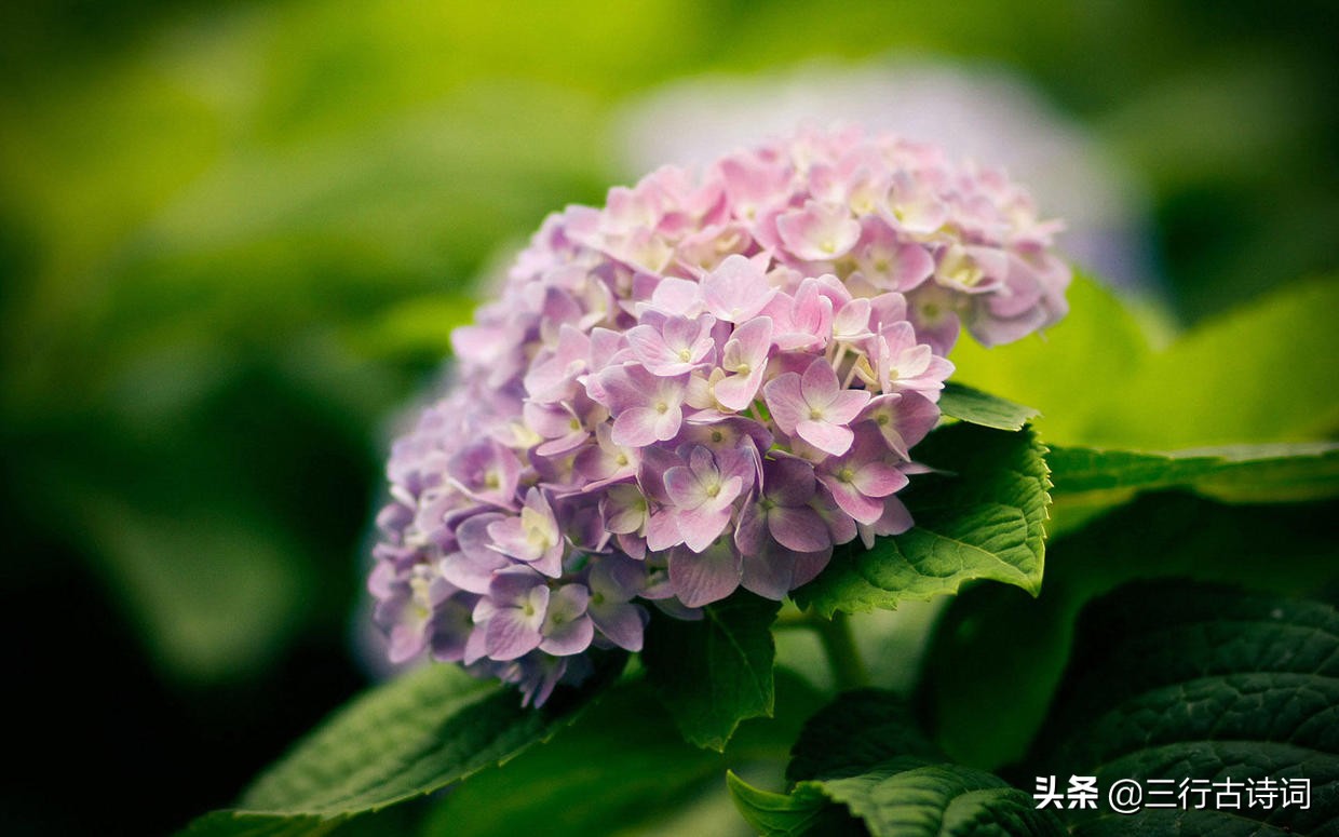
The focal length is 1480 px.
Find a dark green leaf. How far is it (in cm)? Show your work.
Location: (394, 752)
Opposite edges: (189, 832), (614, 667)
Apparent size = √((614 - 189)² + (832 - 667)²) = 456 px
Physical size ≈ 10.0 cm
Depth = focal length × physical size / apparent size = 1480 × 10.0 / 456 = 32.5 cm
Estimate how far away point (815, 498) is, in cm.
27.9
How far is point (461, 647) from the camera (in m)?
0.300
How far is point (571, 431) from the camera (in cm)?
28.8
